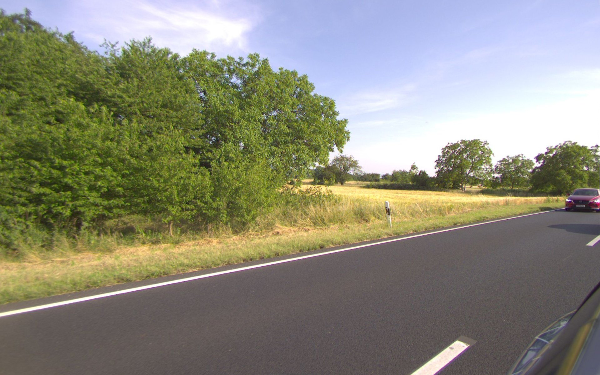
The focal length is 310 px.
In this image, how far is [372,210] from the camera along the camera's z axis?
15.6 meters

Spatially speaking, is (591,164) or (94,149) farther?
(591,164)

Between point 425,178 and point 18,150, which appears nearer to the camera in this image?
point 18,150

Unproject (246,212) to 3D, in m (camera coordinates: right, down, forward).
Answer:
(-1.76, 0.97, 10.97)

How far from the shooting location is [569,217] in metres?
15.3

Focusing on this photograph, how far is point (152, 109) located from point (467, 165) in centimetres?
5741

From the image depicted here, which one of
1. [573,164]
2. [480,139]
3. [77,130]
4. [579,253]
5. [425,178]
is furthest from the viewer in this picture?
[425,178]

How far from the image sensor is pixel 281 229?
11982 millimetres

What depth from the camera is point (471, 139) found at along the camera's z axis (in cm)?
6286

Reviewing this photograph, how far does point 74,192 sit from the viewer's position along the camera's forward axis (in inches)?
349

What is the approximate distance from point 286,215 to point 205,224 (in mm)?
4571

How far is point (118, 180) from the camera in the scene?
9.78m

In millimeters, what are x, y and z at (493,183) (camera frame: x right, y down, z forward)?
(40112, 4, 63094)

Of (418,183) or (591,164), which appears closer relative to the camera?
(591,164)

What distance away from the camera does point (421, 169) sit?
229 feet

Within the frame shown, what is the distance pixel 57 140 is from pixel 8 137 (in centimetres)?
181

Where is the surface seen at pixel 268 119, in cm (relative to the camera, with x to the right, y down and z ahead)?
(-200, -445, 2231)

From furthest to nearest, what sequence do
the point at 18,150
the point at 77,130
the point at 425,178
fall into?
the point at 425,178 → the point at 18,150 → the point at 77,130

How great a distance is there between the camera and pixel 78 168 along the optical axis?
8.81 metres

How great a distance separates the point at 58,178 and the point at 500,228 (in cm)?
1411

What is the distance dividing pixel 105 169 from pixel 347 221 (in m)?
9.61

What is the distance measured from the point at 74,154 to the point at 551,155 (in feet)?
218

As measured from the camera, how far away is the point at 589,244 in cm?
800
